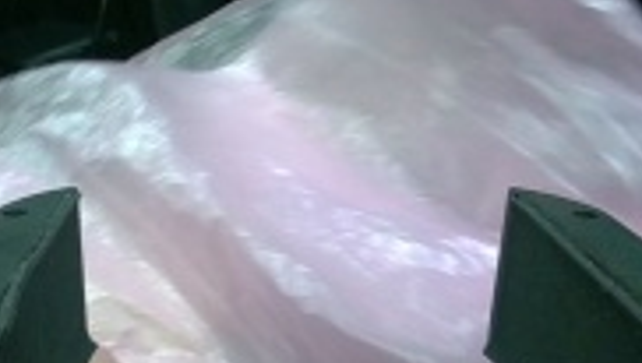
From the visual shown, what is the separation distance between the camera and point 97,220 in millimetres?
165

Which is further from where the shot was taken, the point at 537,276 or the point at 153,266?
the point at 153,266

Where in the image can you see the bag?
[333,220]

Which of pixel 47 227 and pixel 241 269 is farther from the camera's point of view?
pixel 241 269

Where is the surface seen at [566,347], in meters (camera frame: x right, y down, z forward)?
(0.029, 0.020, 0.094)

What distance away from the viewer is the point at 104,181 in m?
0.165

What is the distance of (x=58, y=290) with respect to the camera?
3.58 inches

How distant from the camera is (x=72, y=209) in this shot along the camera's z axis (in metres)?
0.098

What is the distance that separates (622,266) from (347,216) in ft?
0.288

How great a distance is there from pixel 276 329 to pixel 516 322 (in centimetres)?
6.2

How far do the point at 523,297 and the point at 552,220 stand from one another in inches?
0.47

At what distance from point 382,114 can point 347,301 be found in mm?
54

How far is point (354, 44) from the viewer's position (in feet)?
0.649

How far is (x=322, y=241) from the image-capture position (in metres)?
0.166

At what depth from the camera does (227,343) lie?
0.160 metres

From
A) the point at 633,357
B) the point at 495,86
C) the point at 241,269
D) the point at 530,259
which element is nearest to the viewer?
the point at 633,357

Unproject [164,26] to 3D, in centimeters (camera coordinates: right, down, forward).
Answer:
(-32.9, -32.1, 158.9)

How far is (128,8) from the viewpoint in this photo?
2.070 m
